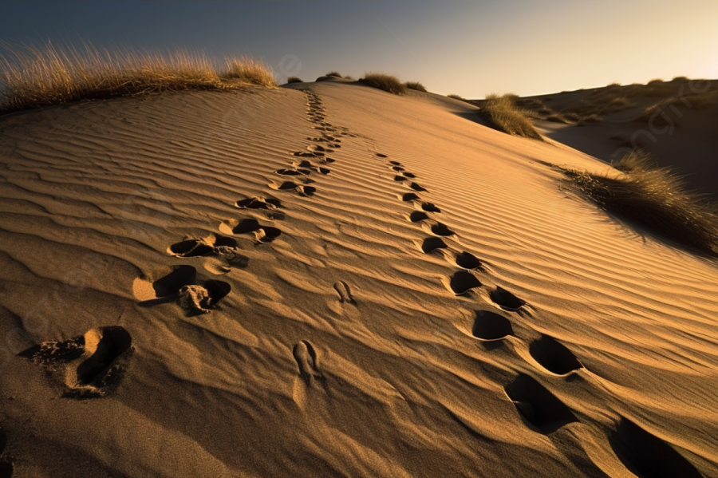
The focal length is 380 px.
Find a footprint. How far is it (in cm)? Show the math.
Location: (86, 361)
Edge pixels: (19, 355), (130, 356)
Span in pixels = √((130 − 19)² + (356 − 355)²) = 111 px
Physical span ≈ 34.9 cm
Depth = focal length × physical span ÷ span in pixels = 380 × 34.9 ÷ 111 = 119.5 cm
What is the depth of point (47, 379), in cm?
111.4
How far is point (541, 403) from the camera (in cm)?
127.9
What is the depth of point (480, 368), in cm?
134.5
